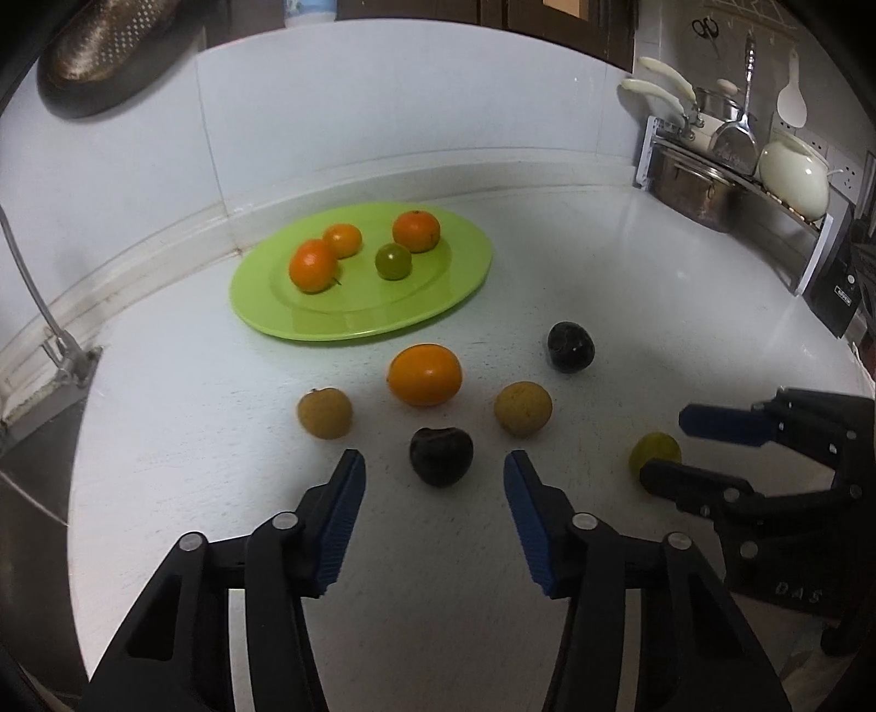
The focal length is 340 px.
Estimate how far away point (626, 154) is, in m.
0.477
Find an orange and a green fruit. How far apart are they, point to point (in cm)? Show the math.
Orange: pixel (424, 374), depth ~ 16.0 cm
Green fruit: pixel (393, 260), depth ~ 23.5 cm
Offset in the image plane ~ 8.6 cm
Depth offset = 23.5 - 16.0 = 7.5 cm
Straight-line distance = sqrt(offset in the image plane**2 + depth offset**2) = sqrt(8.6**2 + 7.5**2) = 11.4 cm
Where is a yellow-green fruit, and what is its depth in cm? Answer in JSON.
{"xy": [323, 411], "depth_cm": 15.0}
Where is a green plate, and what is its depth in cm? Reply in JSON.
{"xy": [366, 305], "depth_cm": 22.8}
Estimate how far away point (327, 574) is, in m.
0.068
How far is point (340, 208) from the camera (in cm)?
32.3
